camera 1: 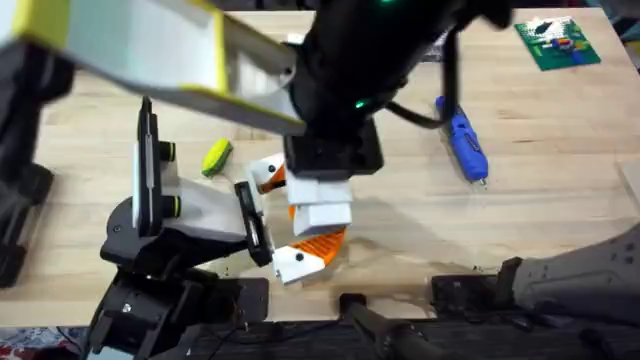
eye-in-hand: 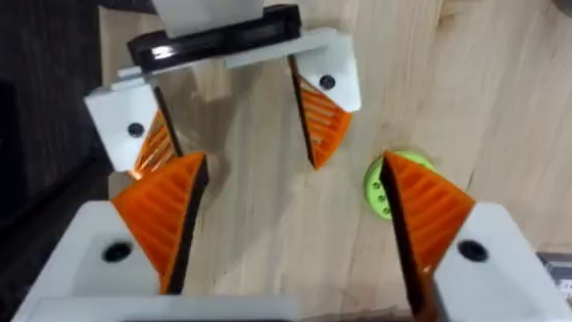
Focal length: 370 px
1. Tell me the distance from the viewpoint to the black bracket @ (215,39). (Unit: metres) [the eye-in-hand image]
0.214 m.
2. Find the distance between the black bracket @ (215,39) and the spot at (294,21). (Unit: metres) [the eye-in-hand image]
0.048 m.
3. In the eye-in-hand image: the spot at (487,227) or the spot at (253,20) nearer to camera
The spot at (487,227).
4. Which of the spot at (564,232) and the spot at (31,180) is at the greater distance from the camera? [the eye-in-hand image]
The spot at (31,180).
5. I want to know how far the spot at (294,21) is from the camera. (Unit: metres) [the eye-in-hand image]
0.218 m.
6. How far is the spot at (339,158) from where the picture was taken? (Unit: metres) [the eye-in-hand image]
0.460 m.
